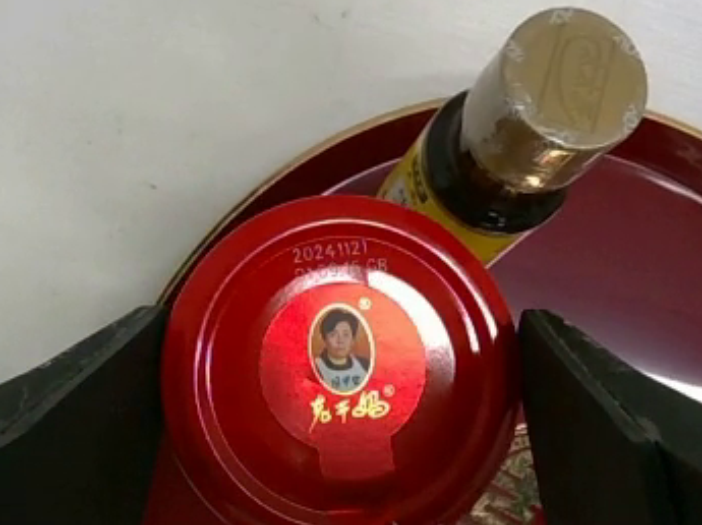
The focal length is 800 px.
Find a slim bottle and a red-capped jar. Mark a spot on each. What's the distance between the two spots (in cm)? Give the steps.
Slim bottle: at (558, 96), depth ≈ 14.2 cm
Red-capped jar: at (340, 369), depth ≈ 14.0 cm
Gap in the image plane ≈ 6.2 cm
Depth gap = 14.2 - 14.0 = 0.2 cm
Straight-line distance = √(gap in the image plane² + depth gap²) = √(6.2² + 0.2²) = 6.2 cm
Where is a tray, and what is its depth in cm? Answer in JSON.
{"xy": [680, 253], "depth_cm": 30.3}
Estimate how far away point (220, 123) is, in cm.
29.2
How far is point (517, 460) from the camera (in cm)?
27.8
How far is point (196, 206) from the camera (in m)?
0.285
